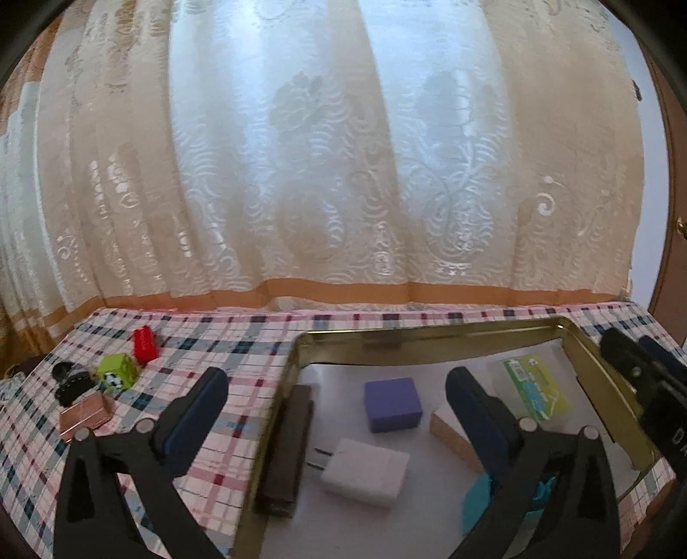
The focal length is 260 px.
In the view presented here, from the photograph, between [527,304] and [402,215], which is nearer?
[402,215]

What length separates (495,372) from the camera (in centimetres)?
18.4

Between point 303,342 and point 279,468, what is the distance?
0.375ft

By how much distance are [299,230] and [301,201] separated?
3.8 centimetres

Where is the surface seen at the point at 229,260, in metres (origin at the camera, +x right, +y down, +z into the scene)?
(-0.139, -0.044, 0.323)

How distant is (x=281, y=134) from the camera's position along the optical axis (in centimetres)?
27.1

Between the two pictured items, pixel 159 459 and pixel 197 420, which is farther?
pixel 197 420

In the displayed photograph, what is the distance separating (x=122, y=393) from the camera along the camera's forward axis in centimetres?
21.3

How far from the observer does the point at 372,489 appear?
119 mm

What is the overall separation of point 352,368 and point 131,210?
1.323ft

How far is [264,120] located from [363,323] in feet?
0.939

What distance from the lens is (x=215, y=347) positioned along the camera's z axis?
29.3 centimetres

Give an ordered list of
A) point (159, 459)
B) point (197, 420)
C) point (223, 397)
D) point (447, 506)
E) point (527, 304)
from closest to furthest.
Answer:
point (159, 459), point (197, 420), point (223, 397), point (447, 506), point (527, 304)

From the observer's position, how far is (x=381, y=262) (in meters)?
0.318

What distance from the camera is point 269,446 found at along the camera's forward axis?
138mm

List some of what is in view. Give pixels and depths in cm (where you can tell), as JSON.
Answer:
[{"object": "cloth", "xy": [223, 340], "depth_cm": 30.7}, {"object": "tray", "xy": [430, 333], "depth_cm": 22.3}, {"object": "copper box", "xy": [84, 419]}]

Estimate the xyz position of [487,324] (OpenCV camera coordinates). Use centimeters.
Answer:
(14.3, 2.8, 21.7)

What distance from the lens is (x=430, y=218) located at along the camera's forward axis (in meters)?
0.289
